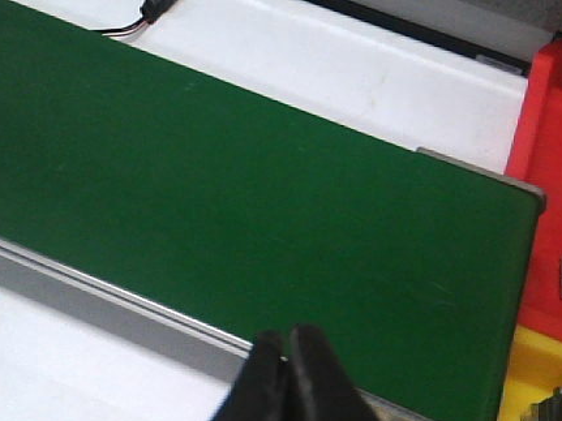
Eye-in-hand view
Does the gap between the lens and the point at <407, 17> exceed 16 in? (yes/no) Yes.
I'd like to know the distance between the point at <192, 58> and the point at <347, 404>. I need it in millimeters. 439 mm.
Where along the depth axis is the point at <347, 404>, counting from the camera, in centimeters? 8.7 cm.
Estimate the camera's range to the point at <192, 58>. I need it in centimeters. 49.5 cm.
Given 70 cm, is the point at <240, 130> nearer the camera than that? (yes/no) Yes.
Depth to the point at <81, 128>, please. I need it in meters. 0.368 m.
